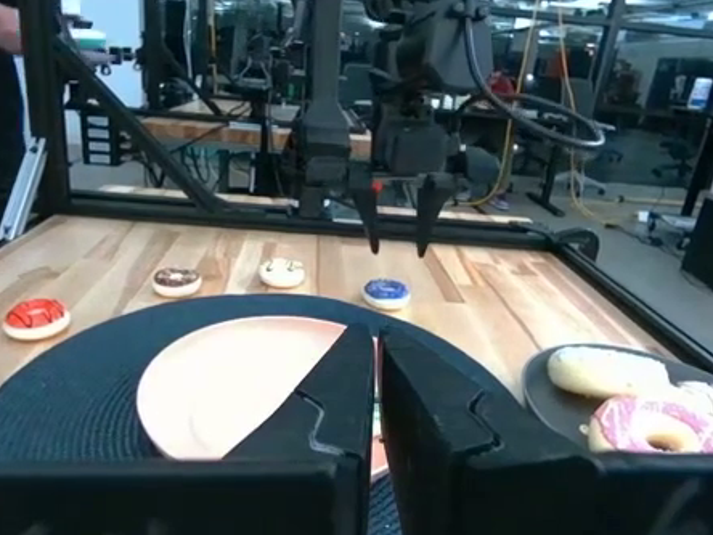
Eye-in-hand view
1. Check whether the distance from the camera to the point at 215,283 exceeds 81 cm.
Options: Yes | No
No
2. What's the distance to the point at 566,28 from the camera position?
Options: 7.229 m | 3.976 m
3.976 m
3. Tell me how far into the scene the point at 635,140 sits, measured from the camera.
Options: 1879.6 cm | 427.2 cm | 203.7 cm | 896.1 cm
427.2 cm
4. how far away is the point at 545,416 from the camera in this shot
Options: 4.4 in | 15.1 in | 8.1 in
15.1 in
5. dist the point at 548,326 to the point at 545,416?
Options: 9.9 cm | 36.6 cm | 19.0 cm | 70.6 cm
19.0 cm
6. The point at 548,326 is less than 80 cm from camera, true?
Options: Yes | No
Yes
